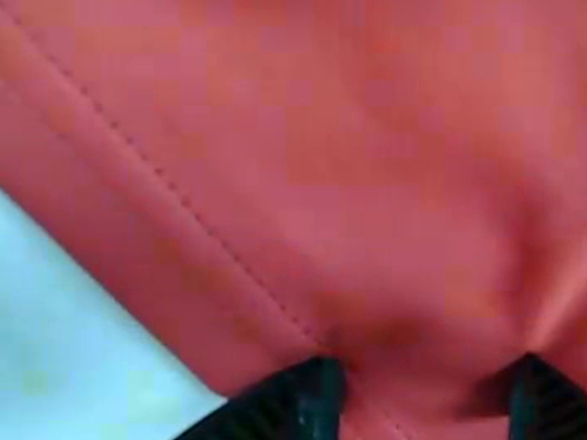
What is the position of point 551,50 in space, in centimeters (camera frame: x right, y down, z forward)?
(4.2, -2.8, 12.1)

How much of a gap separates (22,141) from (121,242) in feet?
0.073

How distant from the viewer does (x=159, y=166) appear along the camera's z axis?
0.126 metres

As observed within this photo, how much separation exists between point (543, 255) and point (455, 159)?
0.023 m

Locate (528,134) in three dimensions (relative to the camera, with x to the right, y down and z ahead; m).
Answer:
(0.039, -0.014, 0.123)

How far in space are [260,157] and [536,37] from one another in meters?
0.049

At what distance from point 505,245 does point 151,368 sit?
2.65 inches

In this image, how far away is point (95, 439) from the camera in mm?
141

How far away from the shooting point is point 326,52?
0.122 m

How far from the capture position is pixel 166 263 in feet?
0.429

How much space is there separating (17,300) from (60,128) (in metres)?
0.031

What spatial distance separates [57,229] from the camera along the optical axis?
129mm

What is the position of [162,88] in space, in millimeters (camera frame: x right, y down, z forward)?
(-21, -21, 124)

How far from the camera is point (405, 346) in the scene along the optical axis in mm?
134

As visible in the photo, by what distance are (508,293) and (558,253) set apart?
0.011 metres

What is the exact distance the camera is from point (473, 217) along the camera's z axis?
0.129 meters

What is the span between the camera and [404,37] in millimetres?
121

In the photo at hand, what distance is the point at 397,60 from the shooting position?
0.122m
